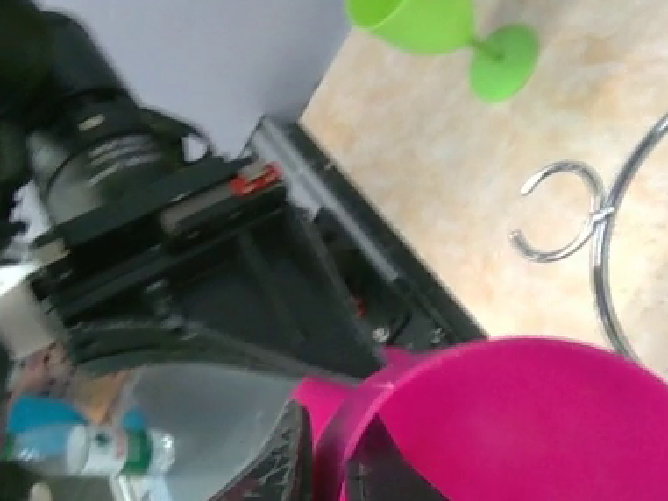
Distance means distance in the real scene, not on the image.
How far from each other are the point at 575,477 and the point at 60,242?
174 mm

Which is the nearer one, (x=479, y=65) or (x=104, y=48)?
(x=479, y=65)

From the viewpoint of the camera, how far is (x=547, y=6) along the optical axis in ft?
2.10

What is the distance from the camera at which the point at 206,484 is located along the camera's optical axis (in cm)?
86.1

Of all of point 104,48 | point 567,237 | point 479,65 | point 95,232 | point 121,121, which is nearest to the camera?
point 95,232

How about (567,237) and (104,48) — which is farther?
(104,48)

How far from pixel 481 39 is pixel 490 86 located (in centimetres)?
5.6

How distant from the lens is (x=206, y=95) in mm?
895

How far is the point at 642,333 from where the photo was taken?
19.72 inches

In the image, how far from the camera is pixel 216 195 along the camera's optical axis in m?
0.26

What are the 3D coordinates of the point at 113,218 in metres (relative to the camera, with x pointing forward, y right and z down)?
(0.242, -0.076, -0.011)

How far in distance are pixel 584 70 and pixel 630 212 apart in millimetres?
139

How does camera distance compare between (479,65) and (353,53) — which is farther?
(353,53)

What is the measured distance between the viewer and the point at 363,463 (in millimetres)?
102

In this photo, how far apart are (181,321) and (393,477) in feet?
0.53

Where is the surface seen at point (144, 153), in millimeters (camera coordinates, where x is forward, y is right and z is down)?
(269, -72, -37)

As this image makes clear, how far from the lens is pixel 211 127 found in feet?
3.03

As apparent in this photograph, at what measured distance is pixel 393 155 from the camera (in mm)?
749

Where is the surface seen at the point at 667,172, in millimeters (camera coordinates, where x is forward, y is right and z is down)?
(518, 252, -59)

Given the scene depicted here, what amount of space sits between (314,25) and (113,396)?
593 millimetres

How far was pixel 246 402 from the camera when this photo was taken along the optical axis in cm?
83.5

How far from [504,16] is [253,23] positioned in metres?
0.32

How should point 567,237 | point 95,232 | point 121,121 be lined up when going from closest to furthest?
point 95,232, point 121,121, point 567,237
